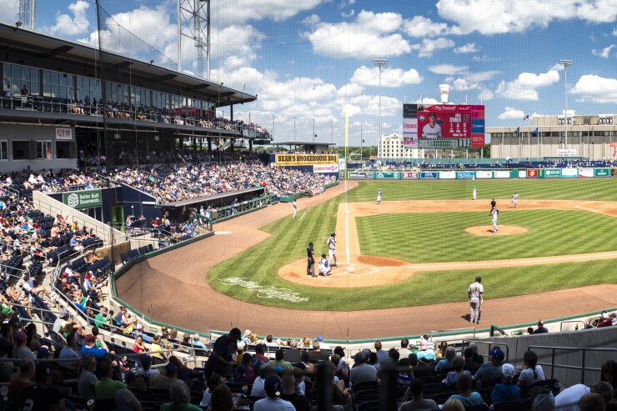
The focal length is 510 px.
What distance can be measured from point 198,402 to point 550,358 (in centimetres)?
622

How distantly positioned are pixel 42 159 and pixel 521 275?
2259 centimetres

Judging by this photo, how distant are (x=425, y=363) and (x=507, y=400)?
111 inches

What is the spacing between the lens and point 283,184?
4581 cm

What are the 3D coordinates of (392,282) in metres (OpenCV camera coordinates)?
(2.93, 2.68, 17.92)

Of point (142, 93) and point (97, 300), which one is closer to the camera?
point (97, 300)

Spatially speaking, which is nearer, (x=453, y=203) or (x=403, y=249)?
(x=403, y=249)

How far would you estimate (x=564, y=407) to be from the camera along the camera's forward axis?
4.46 meters

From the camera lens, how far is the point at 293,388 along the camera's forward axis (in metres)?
4.16

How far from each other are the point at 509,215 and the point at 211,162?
20822 millimetres

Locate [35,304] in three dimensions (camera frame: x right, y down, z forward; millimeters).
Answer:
(-6126, 2226, 11492)

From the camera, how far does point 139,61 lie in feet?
33.9

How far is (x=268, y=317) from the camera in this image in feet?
48.7

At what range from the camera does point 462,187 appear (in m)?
58.8

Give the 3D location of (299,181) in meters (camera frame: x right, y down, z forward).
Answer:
(-0.85, -2.35, 49.72)

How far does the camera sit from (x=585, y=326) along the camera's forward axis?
38.6 feet

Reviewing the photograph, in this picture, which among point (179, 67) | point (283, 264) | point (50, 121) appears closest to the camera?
point (179, 67)

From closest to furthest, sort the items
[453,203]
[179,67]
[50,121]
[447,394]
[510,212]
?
[447,394], [179,67], [50,121], [510,212], [453,203]

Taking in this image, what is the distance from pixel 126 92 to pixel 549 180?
2214 inches

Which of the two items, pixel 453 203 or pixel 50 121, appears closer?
pixel 50 121

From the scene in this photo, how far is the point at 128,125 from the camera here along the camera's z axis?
11.6 meters

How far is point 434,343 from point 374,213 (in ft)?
79.6

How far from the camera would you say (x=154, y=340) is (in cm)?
981
